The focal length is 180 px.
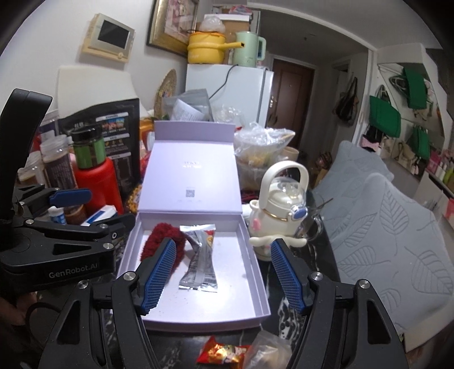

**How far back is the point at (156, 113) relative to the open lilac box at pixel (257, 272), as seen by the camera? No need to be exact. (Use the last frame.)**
325 mm

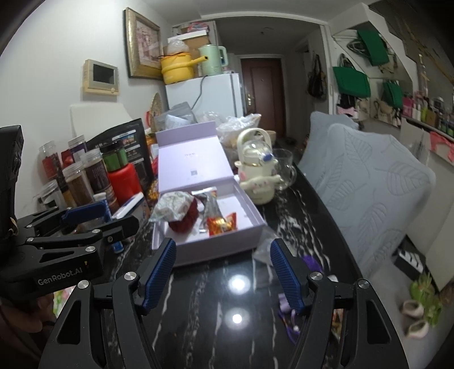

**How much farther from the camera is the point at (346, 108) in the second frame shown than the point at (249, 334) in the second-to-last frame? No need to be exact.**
1177 mm

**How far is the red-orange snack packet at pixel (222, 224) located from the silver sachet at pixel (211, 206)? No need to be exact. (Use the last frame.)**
60 mm

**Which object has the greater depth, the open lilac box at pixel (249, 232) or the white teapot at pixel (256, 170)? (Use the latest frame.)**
the white teapot

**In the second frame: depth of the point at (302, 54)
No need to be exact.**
2116 mm

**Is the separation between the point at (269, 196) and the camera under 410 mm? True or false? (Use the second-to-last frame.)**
true

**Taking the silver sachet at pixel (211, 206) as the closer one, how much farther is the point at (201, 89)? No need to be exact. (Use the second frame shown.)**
601 mm

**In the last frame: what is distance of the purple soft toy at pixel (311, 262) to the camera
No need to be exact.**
279 mm

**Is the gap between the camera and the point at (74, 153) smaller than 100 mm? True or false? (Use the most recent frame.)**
false

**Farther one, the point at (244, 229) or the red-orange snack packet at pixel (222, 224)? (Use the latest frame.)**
the red-orange snack packet at pixel (222, 224)

